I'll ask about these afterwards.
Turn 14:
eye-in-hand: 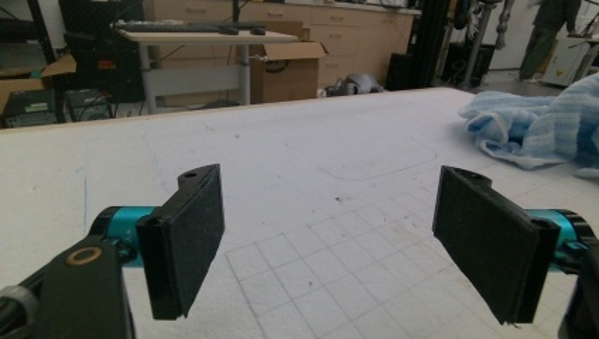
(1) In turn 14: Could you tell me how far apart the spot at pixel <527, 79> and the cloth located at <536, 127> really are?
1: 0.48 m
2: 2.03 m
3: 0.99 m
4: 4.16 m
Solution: 4: 4.16 m
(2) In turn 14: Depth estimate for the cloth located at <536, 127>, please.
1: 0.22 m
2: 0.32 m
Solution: 2: 0.32 m
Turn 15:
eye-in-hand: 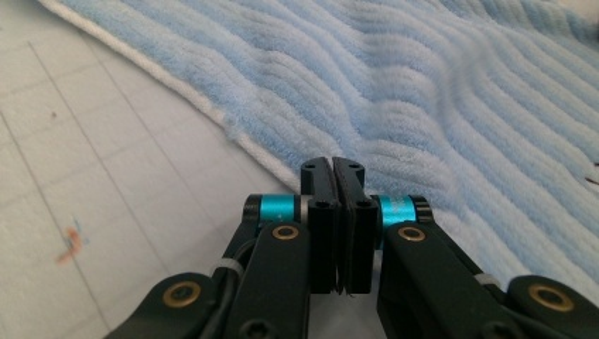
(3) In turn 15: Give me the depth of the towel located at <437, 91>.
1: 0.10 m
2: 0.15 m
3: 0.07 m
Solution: 2: 0.15 m
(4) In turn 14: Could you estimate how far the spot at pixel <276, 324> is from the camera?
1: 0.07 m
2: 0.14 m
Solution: 2: 0.14 m
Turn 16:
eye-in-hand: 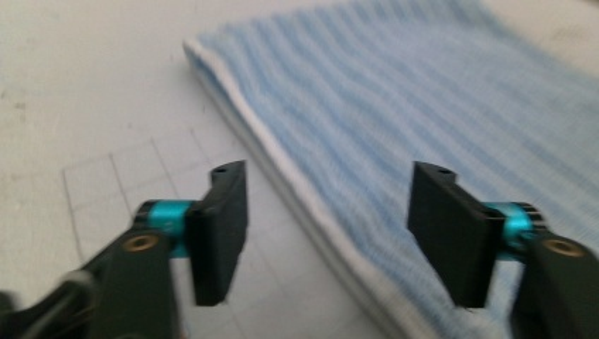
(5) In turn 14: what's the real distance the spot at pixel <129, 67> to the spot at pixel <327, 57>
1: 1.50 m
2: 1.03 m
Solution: 1: 1.50 m
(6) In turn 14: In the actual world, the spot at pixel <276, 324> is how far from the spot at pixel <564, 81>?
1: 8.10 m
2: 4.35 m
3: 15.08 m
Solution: 2: 4.35 m
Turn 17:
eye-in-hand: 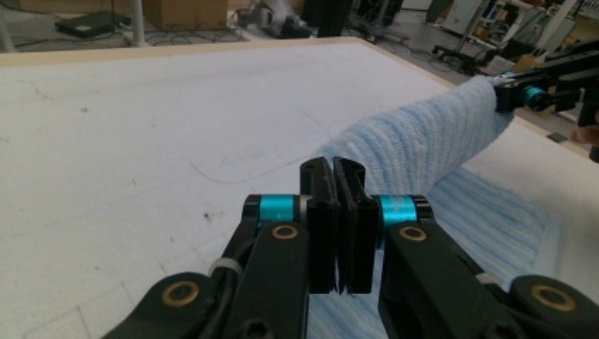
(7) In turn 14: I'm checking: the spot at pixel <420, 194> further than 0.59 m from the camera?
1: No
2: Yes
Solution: 1: No
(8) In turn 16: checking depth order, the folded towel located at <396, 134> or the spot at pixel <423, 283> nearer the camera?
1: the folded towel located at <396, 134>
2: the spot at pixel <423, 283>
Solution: 2: the spot at pixel <423, 283>
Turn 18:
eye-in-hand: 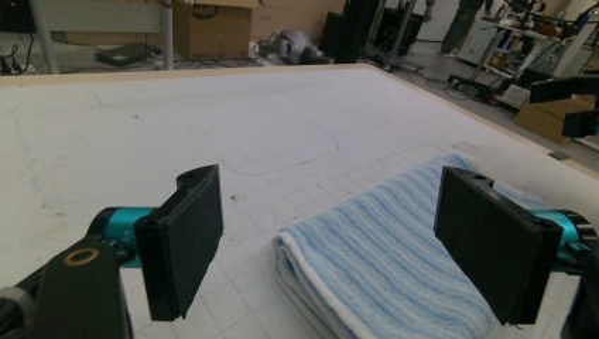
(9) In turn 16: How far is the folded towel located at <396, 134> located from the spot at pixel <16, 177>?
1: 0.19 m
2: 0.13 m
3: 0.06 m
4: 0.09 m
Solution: 1: 0.19 m
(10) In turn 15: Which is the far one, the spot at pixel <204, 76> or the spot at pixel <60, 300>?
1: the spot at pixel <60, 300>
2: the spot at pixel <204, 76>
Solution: 2: the spot at pixel <204, 76>
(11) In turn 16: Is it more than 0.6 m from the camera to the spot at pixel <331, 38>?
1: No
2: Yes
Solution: 1: No
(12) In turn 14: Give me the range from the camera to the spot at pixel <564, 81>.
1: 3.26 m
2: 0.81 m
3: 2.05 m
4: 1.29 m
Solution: 1: 3.26 m
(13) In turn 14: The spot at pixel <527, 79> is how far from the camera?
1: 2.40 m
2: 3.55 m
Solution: 2: 3.55 m
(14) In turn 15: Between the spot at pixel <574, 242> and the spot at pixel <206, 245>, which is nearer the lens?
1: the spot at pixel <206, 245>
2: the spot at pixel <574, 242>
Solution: 1: the spot at pixel <206, 245>
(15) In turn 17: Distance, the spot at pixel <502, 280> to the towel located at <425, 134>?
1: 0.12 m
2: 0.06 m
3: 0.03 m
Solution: 1: 0.12 m
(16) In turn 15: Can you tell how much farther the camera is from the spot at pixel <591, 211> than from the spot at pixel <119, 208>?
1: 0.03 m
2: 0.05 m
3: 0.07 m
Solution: 1: 0.03 m
